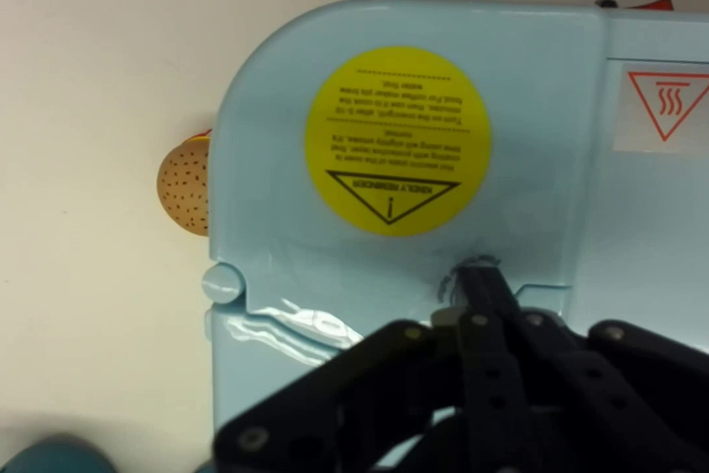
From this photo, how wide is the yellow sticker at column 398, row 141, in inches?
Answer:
2.5 in.
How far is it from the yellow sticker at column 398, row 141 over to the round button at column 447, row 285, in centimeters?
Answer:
5.5 cm.
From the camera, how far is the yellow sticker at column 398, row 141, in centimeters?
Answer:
16.6 cm.
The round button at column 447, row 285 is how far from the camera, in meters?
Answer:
0.177 m.
